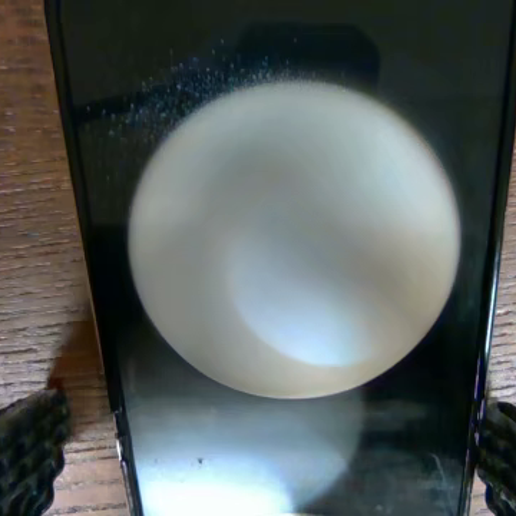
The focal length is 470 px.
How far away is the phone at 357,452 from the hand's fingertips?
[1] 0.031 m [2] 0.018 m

2

